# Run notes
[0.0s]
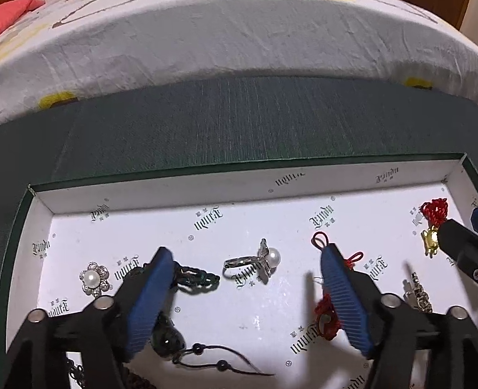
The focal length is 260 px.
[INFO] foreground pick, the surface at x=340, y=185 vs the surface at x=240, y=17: the surface at x=340, y=185
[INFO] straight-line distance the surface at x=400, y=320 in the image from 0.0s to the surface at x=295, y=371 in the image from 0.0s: 7.4 centimeters
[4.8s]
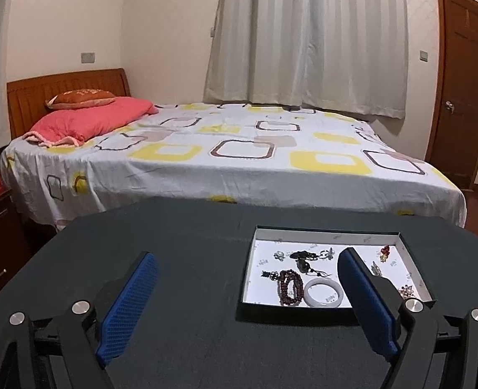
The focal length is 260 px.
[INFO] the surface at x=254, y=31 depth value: 169.7 centimeters
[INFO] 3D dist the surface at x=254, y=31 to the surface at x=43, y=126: 162.3 centimeters
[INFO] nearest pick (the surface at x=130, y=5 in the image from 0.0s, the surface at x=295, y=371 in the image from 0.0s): the surface at x=295, y=371 in the image from 0.0s
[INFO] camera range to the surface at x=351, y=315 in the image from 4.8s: 33.1 centimeters
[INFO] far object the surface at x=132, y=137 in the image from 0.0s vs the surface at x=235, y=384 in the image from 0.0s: the surface at x=132, y=137 in the image from 0.0s
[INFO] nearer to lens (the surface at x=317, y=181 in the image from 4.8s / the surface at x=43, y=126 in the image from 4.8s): the surface at x=317, y=181 in the image from 4.8s
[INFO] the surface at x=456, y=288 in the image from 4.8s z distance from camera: 35.3 centimeters
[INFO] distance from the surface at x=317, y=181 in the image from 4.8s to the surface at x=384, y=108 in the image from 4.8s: 159.5 centimeters
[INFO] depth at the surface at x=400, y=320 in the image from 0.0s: 6.1 centimeters
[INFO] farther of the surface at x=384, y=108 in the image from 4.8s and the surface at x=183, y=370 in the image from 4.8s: the surface at x=384, y=108 in the image from 4.8s
